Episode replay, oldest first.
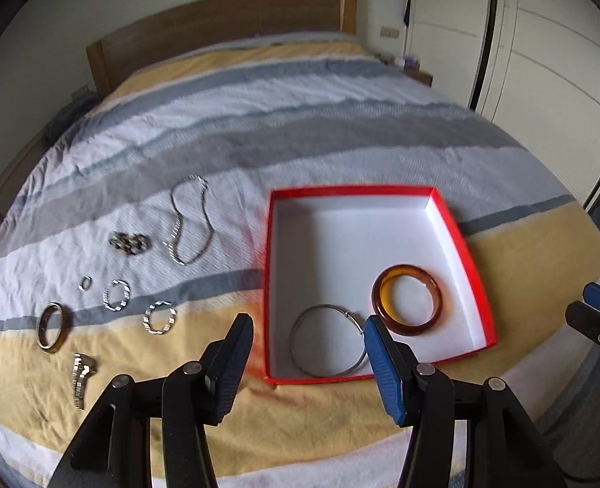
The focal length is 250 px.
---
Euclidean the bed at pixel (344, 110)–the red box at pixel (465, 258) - 45 cm
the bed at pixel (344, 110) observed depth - 52 cm
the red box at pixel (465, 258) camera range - 22 cm
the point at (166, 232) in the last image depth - 30 cm
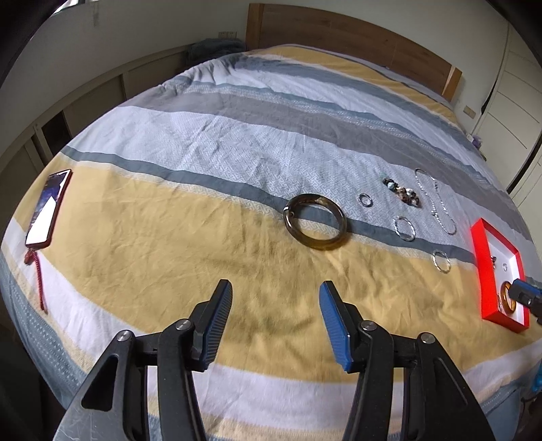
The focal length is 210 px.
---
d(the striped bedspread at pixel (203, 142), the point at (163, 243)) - 19 cm
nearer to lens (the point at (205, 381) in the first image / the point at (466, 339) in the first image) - the point at (205, 381) in the first image
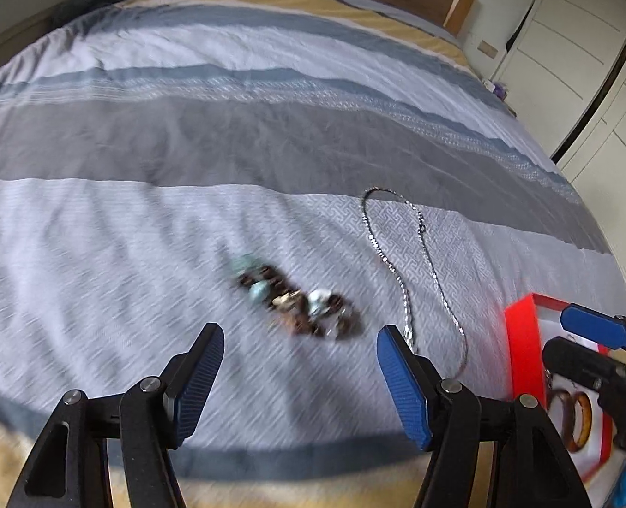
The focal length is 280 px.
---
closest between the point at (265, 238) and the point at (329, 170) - the point at (265, 238)
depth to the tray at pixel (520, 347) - 19 cm
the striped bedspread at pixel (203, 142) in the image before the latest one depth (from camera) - 30 cm
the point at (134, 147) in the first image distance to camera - 49 cm
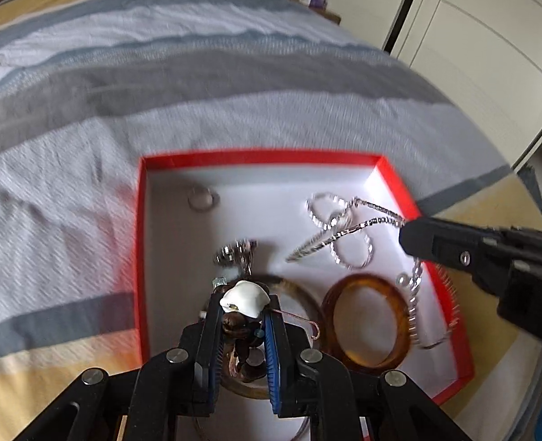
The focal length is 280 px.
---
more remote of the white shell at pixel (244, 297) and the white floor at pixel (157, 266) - the white floor
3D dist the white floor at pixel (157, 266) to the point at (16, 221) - 13 cm
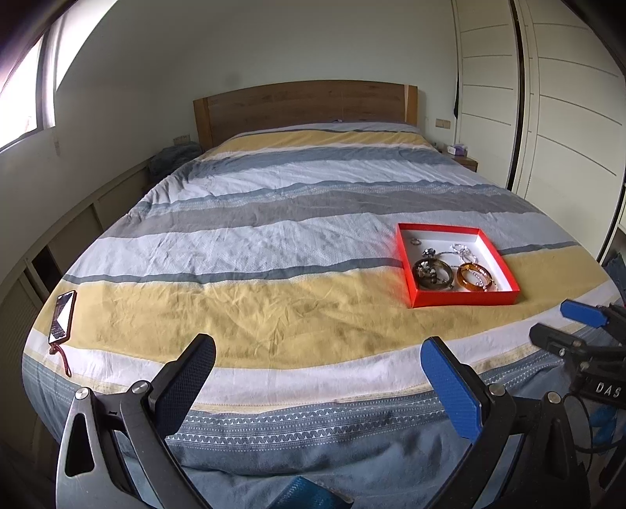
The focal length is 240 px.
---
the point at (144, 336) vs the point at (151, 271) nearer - the point at (144, 336)
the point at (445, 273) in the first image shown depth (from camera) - 25 cm
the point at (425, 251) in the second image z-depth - 24 cm
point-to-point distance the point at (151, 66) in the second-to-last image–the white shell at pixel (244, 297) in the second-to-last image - 35 cm
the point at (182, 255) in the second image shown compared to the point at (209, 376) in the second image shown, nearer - the point at (209, 376) in the second image shown
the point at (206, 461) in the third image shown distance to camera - 11 cm
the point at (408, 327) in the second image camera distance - 17 cm
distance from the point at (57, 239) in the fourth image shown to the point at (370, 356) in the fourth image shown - 23 cm
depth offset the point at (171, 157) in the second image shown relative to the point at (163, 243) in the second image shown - 8 cm
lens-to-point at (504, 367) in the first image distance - 17 cm
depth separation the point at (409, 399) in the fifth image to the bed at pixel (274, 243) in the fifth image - 27 cm
